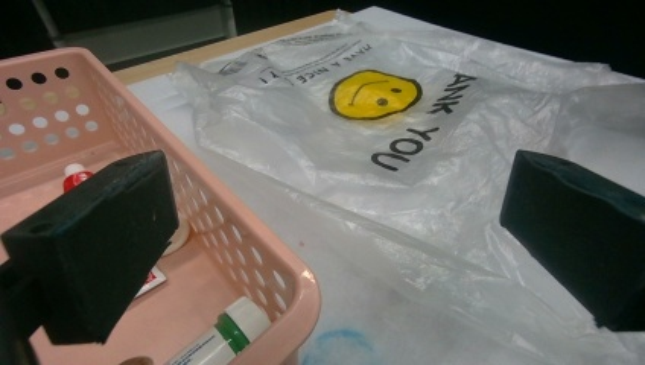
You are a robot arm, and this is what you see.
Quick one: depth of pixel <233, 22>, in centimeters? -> About 166.1 centimeters
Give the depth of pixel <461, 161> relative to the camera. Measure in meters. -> About 0.285 meters
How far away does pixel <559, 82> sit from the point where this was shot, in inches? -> About 15.3 inches
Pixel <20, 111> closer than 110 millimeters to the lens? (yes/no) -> No
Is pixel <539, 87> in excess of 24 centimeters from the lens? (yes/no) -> Yes
